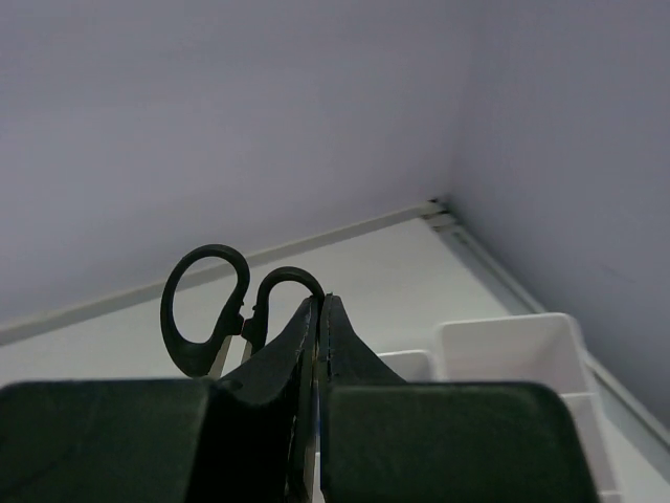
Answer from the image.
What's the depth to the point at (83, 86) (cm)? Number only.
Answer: 35.0
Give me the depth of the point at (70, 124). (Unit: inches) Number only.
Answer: 14.3
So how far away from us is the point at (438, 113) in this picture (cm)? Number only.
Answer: 52.0
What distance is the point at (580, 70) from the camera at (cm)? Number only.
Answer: 36.6
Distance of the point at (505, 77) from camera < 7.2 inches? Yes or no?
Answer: No
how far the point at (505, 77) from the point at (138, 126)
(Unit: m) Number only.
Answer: 0.383
